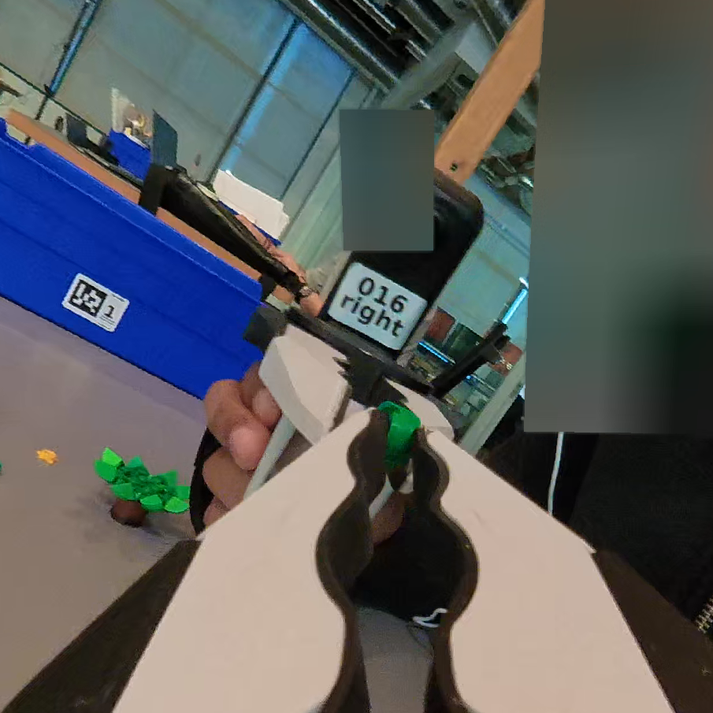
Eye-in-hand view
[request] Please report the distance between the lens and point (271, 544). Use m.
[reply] 0.093 m
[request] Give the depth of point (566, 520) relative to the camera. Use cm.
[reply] 32.2 cm
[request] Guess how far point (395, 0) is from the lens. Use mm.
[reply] 5134 mm
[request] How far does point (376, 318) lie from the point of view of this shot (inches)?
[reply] 12.4 in
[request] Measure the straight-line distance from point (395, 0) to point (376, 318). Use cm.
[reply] 539.6 cm
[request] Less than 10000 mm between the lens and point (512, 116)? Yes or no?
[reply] Yes
